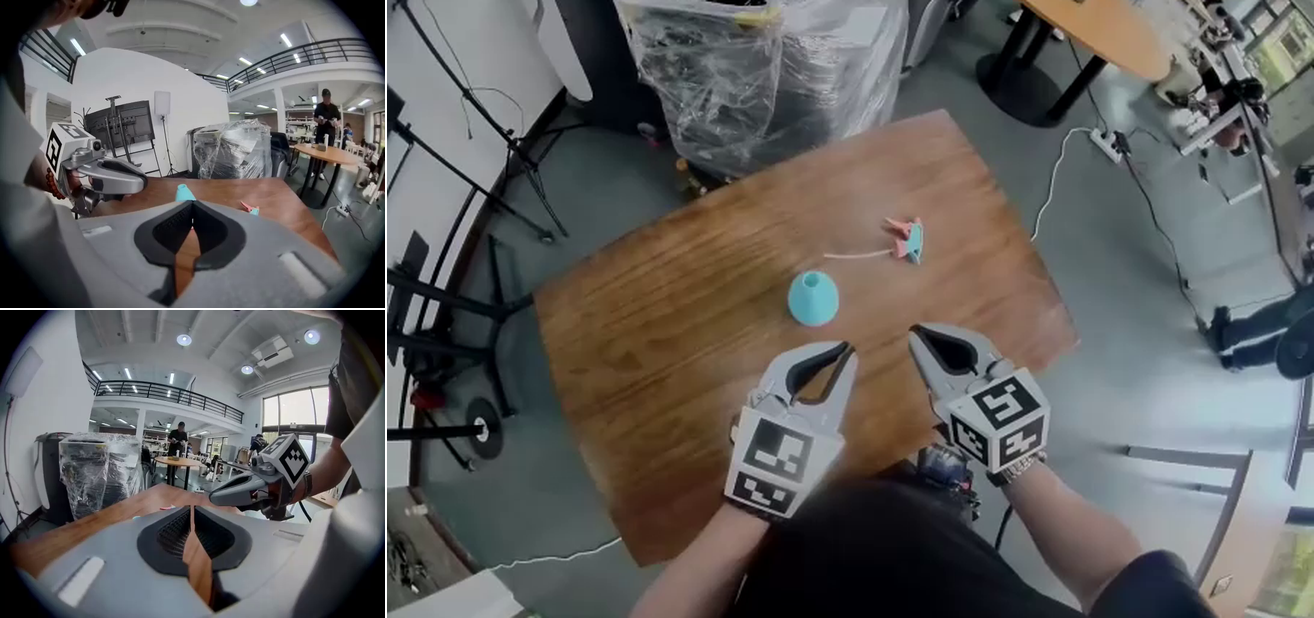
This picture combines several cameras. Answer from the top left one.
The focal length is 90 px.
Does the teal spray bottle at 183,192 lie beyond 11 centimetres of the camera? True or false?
true
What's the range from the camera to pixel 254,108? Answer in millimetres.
I'd estimate 4156 millimetres.
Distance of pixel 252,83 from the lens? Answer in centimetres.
Around 266.3 centimetres.
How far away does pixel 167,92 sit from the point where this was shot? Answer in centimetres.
Somewhere near 131.5 centimetres.
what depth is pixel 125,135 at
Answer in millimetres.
1208 millimetres or so.
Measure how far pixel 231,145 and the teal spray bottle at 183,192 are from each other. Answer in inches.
Around 18.6 inches, point to point.
